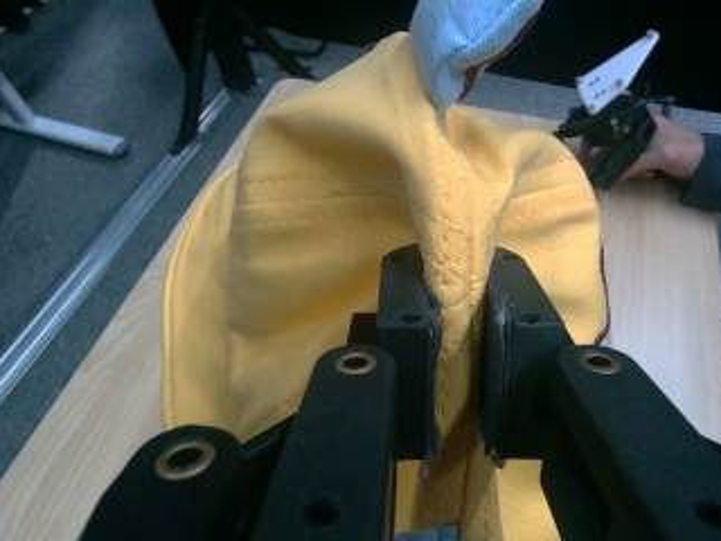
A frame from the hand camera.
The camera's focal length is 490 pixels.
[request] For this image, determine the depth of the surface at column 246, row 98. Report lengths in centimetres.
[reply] 172 cm.
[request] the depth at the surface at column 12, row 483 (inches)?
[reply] That's 17 in.
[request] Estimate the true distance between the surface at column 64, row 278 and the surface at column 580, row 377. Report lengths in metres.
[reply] Straight line: 1.50 m.
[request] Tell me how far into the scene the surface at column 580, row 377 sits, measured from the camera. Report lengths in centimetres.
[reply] Estimated at 7 cm.
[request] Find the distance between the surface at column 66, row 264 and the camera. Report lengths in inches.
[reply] Somewhere near 54 in.
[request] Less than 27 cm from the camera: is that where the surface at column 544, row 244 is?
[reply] Yes
